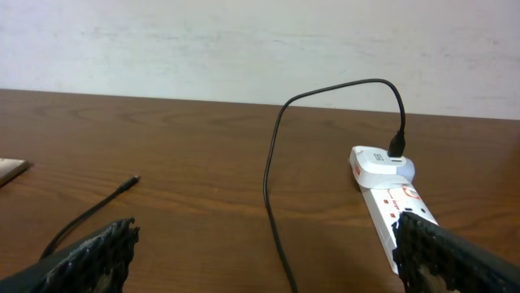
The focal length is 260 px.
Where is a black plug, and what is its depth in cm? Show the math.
Position in the image: (396, 149)
Endpoints: (394, 157), (400, 131)
Size in pixels = √((400 − 394)² + (157 − 131)²) = 27 px
True size ≈ 3.7 cm
Depth = focal length × true size ÷ size in pixels = 260 × 3.7 ÷ 27 = 35.6 cm
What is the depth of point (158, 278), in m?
0.25
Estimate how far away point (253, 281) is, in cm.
25.2
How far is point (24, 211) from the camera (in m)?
0.32
